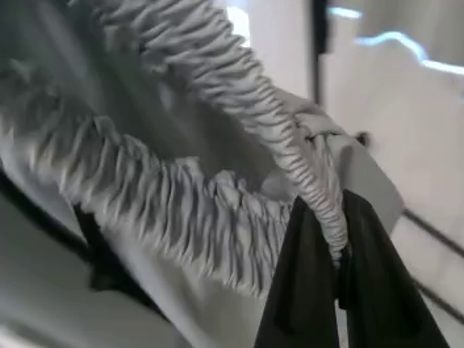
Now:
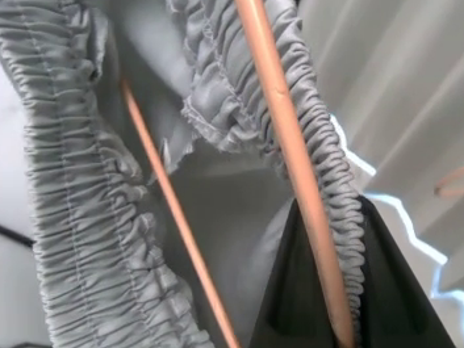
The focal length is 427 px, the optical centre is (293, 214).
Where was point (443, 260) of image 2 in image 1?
out of view
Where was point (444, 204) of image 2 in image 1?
out of view
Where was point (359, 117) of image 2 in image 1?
[430, 16]
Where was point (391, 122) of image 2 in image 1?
out of view
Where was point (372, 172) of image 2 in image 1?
out of view
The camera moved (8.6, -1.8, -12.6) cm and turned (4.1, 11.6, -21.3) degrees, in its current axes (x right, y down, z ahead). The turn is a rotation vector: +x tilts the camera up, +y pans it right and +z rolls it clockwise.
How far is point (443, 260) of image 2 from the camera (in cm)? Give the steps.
In image 1: out of view, so can't triangulate
Estimated depth ≈ 144.0 cm
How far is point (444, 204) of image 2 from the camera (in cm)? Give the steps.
In image 1: out of view, so can't triangulate
Estimated depth ≈ 133.2 cm
